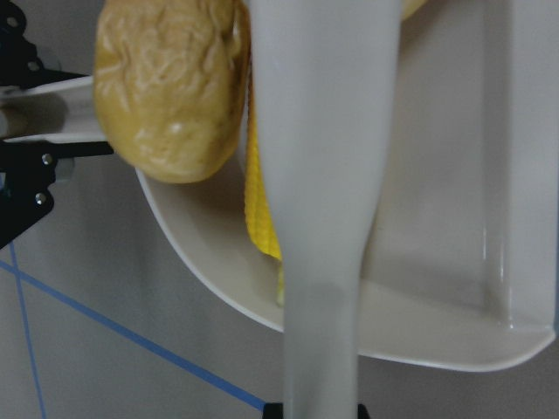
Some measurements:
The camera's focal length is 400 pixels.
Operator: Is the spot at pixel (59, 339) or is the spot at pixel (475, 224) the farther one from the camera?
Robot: the spot at pixel (59, 339)
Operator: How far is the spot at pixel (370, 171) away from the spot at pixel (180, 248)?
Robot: 10.0 cm
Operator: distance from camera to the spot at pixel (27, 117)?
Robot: 19.6 cm
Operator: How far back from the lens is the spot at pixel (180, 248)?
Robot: 18.2 cm
